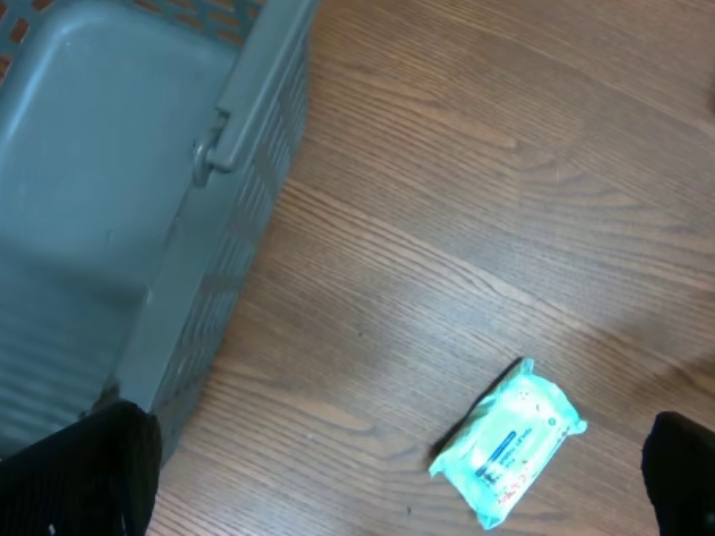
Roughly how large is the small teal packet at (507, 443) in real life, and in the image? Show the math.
Physical span ~ 11.7 cm
Endpoints: (462, 494), (557, 388)
Apparent span = sqrt((557 - 462)**2 + (494 - 388)**2) = 142 px
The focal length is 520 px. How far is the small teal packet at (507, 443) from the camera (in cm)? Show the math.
Distance = focal length * physical span / apparent span = 520 * 11.7 / 142 = 42.8 cm
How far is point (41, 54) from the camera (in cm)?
43.5
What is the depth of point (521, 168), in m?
0.47
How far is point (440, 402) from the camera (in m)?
0.44
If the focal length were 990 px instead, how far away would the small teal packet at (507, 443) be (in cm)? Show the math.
Distance = focal length * physical span / apparent span = 990 * 11.7 / 142 = 81.6 cm
